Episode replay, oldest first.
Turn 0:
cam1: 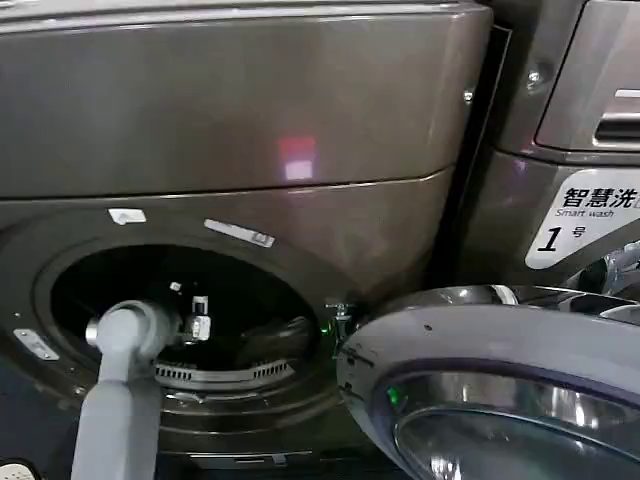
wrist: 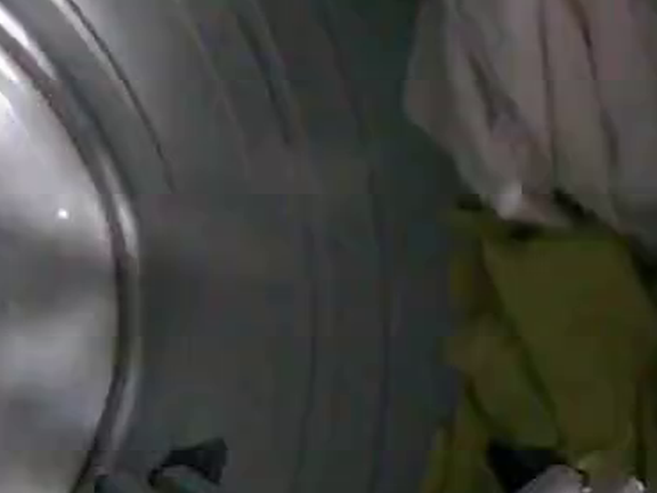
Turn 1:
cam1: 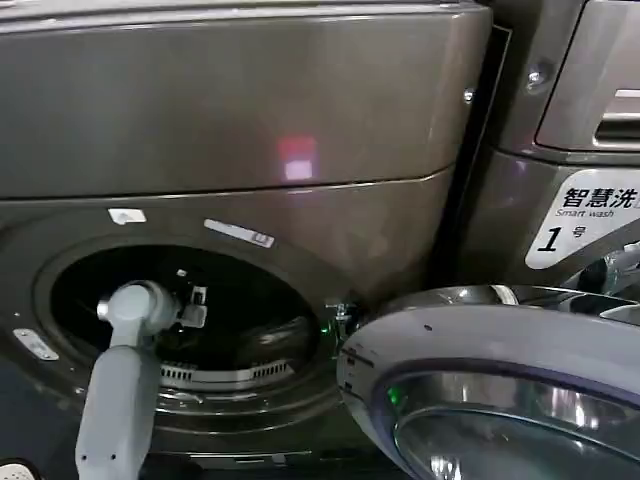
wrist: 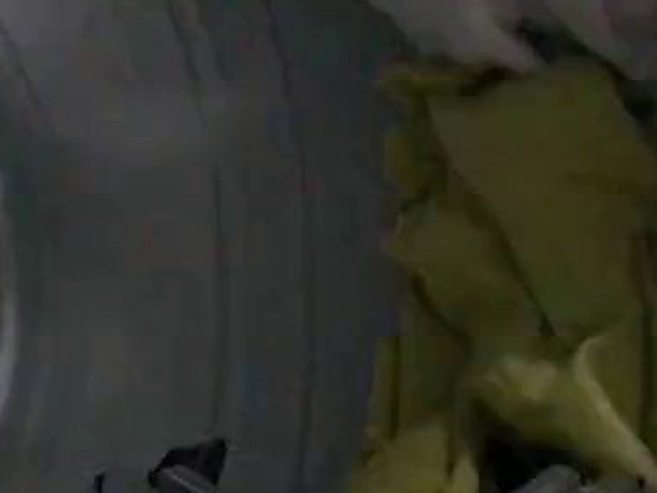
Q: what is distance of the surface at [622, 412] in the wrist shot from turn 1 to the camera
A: 19.0 centimeters
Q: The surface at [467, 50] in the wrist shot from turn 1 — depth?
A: 22.6 centimeters
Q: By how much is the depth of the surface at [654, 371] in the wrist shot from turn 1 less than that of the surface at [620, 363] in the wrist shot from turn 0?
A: 6.1 centimeters
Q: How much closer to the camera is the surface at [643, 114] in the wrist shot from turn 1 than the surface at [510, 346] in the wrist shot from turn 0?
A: 9.4 centimeters
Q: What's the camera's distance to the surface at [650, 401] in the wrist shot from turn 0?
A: 25.4 centimeters
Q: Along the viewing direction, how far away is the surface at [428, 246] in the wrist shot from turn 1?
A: 26.9 centimeters
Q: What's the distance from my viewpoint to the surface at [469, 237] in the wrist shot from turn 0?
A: 32.5 centimeters
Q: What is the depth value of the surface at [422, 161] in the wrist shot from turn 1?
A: 27.5 centimeters
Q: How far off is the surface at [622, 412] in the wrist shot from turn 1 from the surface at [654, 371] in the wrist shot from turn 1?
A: 2.0 centimeters
